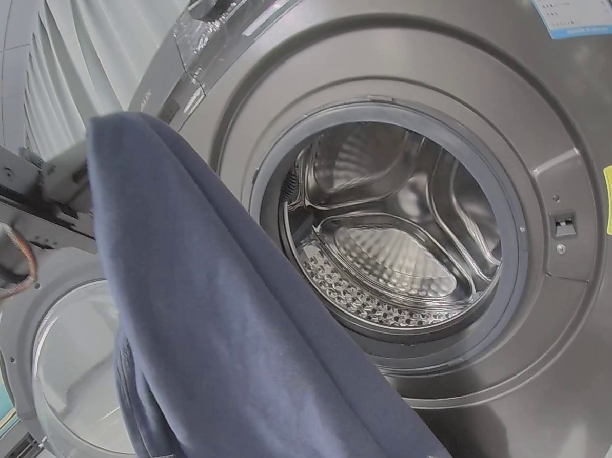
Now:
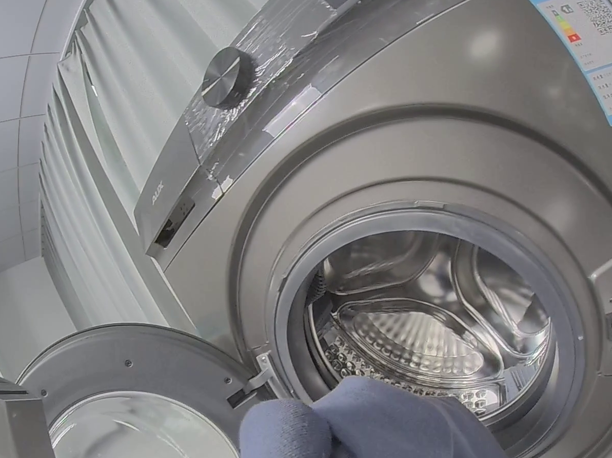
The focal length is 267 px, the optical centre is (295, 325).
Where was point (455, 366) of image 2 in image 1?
[430, 287]
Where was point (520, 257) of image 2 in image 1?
[464, 149]
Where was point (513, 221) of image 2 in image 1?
[459, 117]
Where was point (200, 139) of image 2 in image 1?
[185, 48]
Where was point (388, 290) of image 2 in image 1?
[368, 207]
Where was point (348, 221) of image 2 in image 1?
[313, 115]
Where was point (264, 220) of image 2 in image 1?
[241, 118]
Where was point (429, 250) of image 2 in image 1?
[408, 168]
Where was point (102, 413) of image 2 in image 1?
[89, 303]
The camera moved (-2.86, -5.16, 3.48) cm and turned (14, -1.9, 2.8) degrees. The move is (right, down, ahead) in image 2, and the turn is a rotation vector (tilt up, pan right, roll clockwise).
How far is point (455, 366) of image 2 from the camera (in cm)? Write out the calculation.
In image 1: (430, 287)
Lens distortion: too large to triangulate
Depth: about 51.1 cm
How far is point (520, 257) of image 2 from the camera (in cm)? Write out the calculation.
In image 1: (464, 149)
Lens distortion: too large to triangulate
Depth: about 15.1 cm
